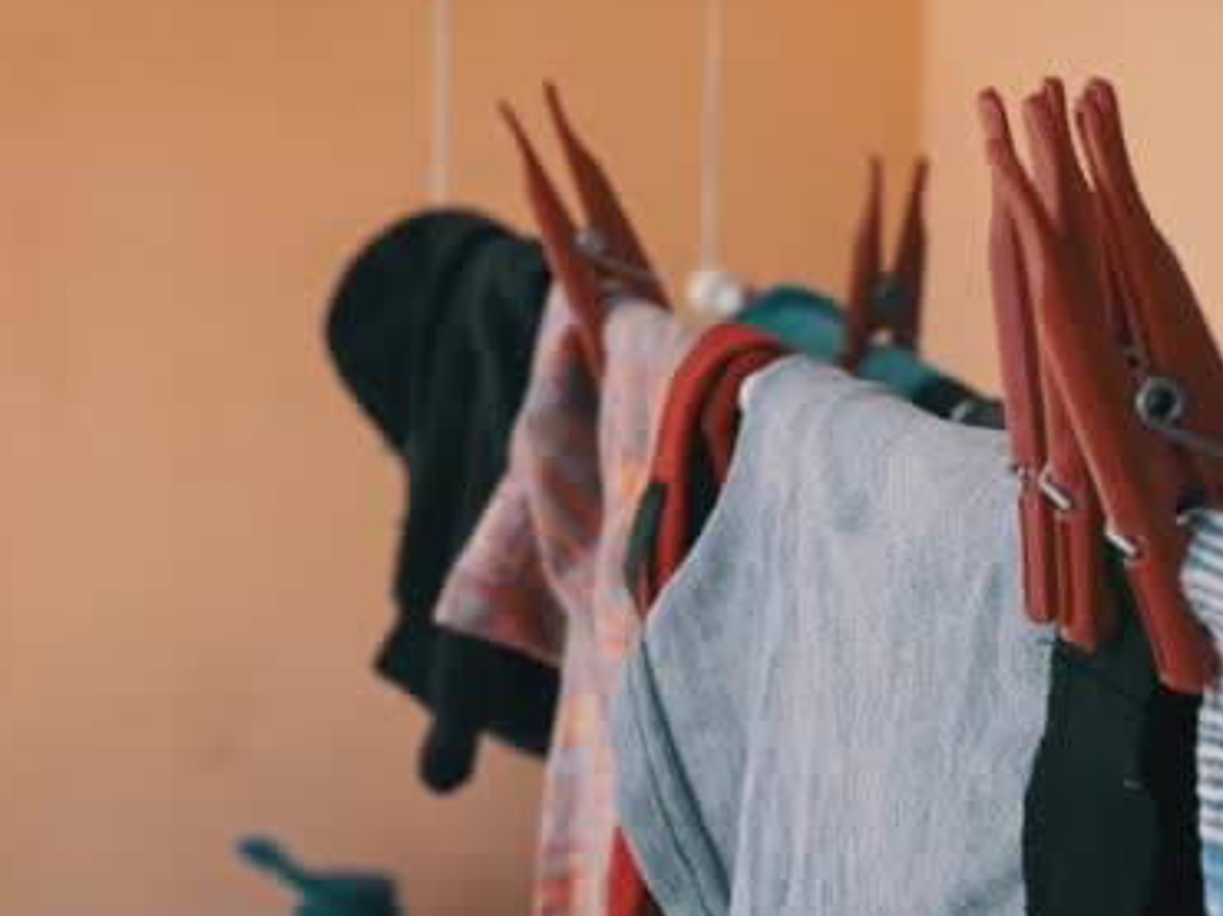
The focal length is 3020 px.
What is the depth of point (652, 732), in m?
0.508
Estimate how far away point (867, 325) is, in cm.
66.9
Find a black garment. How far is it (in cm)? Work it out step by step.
Position in the image: (451, 451)
Edge pixels: (431, 213), (464, 775)
Span in pixels = sqrt((464 - 431)**2 + (775 - 213)**2) = 563 px
Actual span ~ 14.3 cm
Depth = focal length * actual span / span in pixels = 3020 * 14.3 / 563 = 76.7 cm
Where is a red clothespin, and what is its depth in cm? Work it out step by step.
Position in the image: (1105, 411)
Edge pixels: (993, 94), (1198, 689)
Span in pixels = sqrt((1198 - 993)**2 + (689 - 94)**2) = 629 px
Actual span ~ 7.3 cm
Depth = focal length * actual span / span in pixels = 3020 * 7.3 / 629 = 35.0 cm
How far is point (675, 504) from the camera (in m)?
0.526
